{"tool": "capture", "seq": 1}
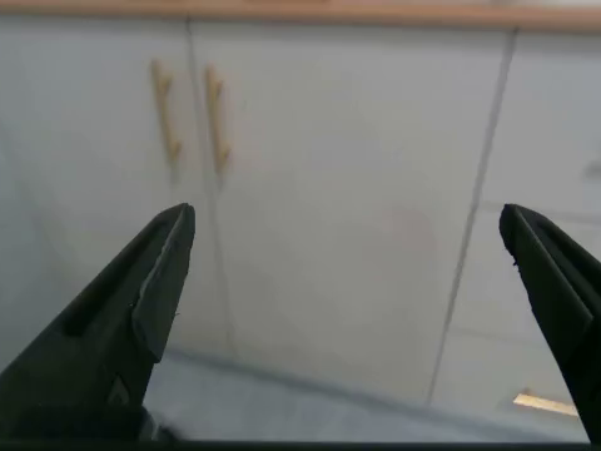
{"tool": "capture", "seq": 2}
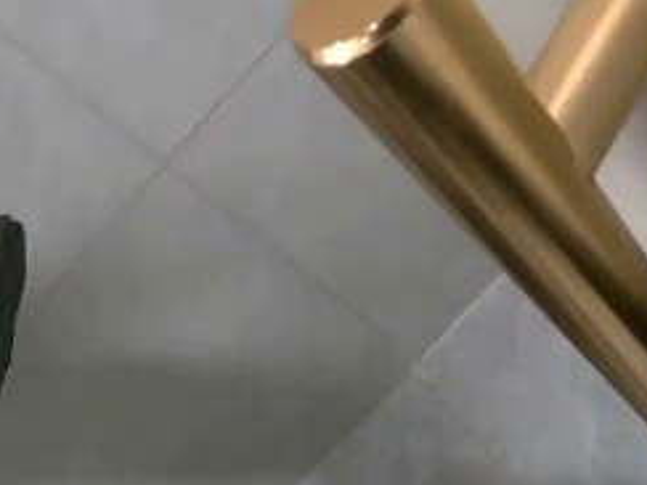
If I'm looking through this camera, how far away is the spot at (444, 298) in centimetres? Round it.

approximately 86 cm

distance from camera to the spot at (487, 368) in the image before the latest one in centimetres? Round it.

approximately 76 cm

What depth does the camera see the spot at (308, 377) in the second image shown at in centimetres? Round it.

approximately 86 cm

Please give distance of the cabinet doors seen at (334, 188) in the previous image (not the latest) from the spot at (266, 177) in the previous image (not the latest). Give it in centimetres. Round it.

approximately 11 cm

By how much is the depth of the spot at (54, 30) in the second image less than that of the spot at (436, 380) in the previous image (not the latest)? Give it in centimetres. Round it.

26 cm

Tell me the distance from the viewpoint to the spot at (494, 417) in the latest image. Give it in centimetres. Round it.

approximately 82 cm

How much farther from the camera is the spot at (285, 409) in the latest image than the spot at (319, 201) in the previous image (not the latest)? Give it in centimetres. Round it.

21 cm

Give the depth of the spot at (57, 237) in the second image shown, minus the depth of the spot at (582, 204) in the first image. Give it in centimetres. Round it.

12 cm

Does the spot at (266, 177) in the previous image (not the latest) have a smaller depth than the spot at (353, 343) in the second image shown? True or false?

true

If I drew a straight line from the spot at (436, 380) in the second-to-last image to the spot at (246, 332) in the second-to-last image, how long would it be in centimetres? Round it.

approximately 41 cm

